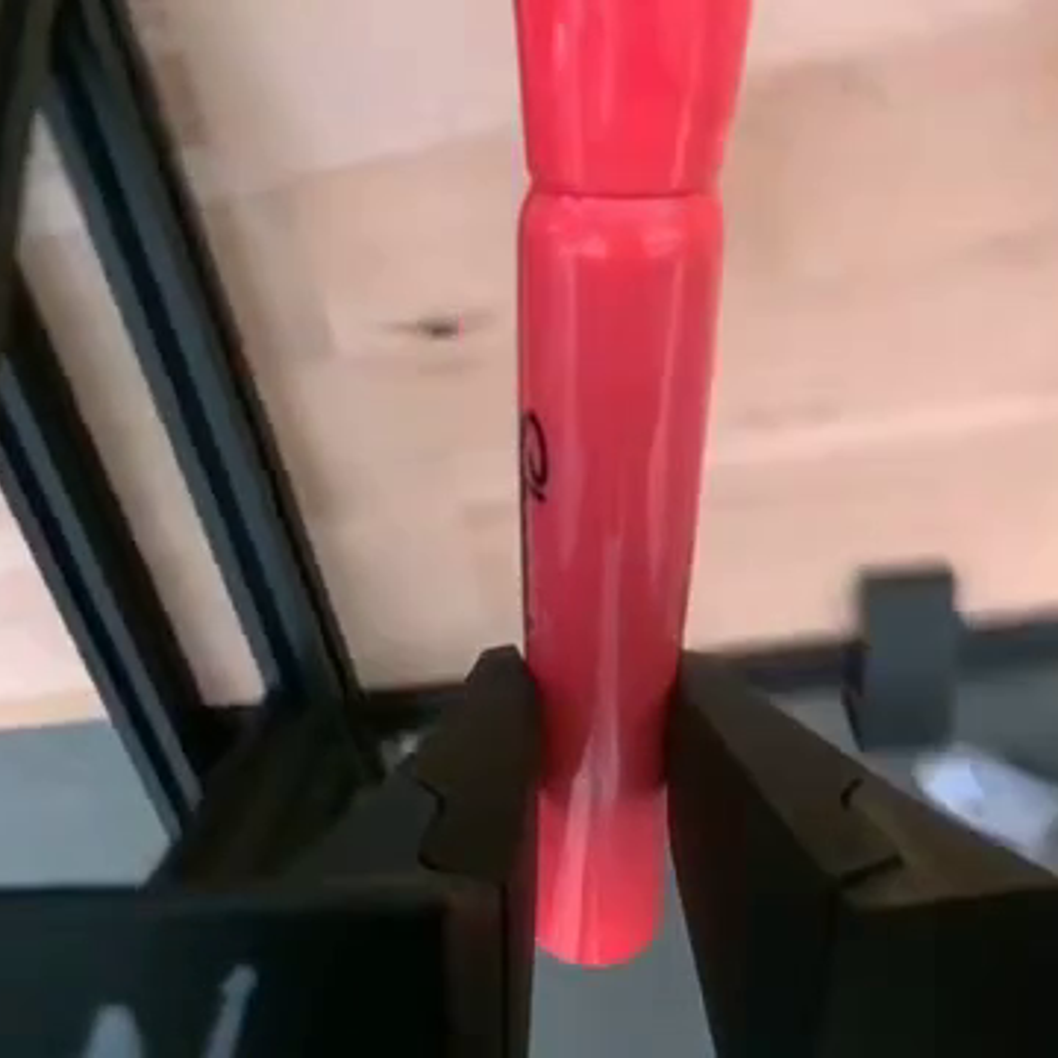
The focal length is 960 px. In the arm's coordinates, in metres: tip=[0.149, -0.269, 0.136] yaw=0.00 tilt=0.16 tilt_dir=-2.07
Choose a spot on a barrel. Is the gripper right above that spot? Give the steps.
Barrel: pixel (598, 636)
Where the gripper would land: (607, 703)
Error right in the picture ≈ -0.002 m
Error up in the picture ≈ 0.019 m
Picture right, in the arm's axes = (cos(yaw), sin(yaw)) = (cos(0.00), sin(0.00)) = (1.000, 0.000)
Picture up, in the arm's axes = (-sin(yaw), cos(yaw)) = (0.000, 1.000)
Move = error right × picture right + error up × picture up = -0.002 × (1.000, 0.000) + 0.019 × (0.000, 1.000) = (-0.002, 0.019) m
Target = tip + move = (0.149, -0.269) + (-0.002, 0.019) = (0.147, -0.250) m
Length of the move = √((-0.002)² + 0.019²) = 0.019 m
Lined up (within 0.02 m)? 0.019 < 0.02, so yes
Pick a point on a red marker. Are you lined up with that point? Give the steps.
Red marker: pixel (618, 442)
Where the gripper would land: (607, 703)
Error right in the picture ≈ -0.001 m
Error up in the picture ≈ 0.038 m
Picture right, in the arm's axes = (cos(yaw), sin(yaw)) = (cos(0.00), sin(0.00)) = (1.000, 0.000)
Picture up, in the arm's axes = (-sin(yaw), cos(yaw)) = (0.000, 1.000)
Move = error right × picture right + error up × picture up = -0.001 × (1.000, 0.000) + 0.038 × (0.000, 1.000) = (-0.001, 0.038) m
Target = tip + move = (0.149, -0.269) + (-0.001, 0.038) = (0.148, -0.231) m
Length of the move = √((-0.001)² + 0.038²) = 0.038 m
Lined up (within 0.02 m)? 0.038 ≥ 0.02, so no
